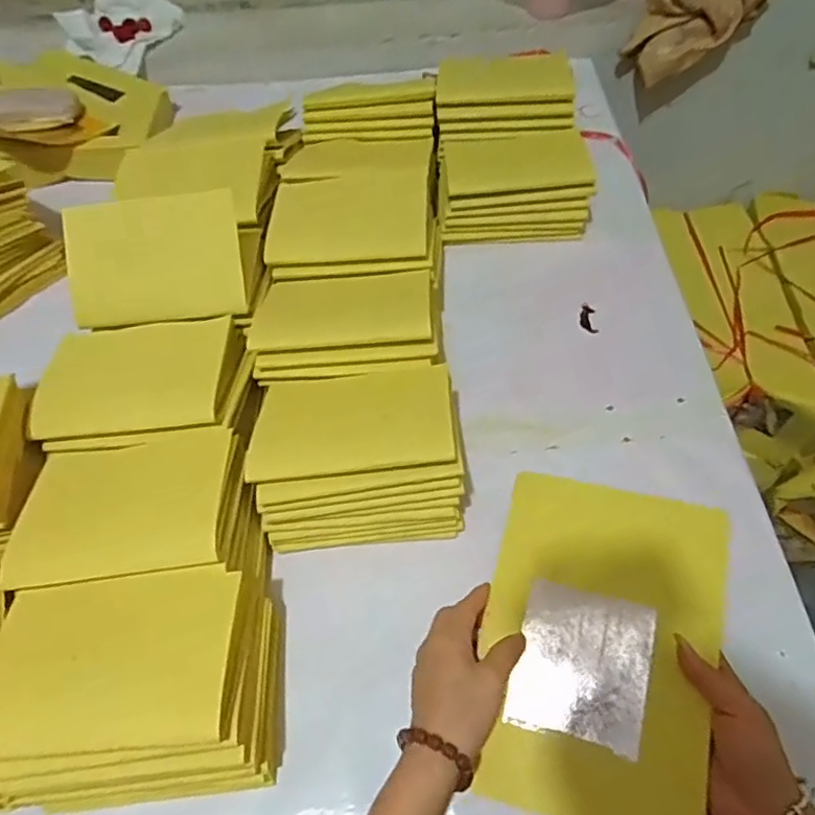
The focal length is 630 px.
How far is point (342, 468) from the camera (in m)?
0.48
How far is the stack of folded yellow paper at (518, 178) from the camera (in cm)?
73.2
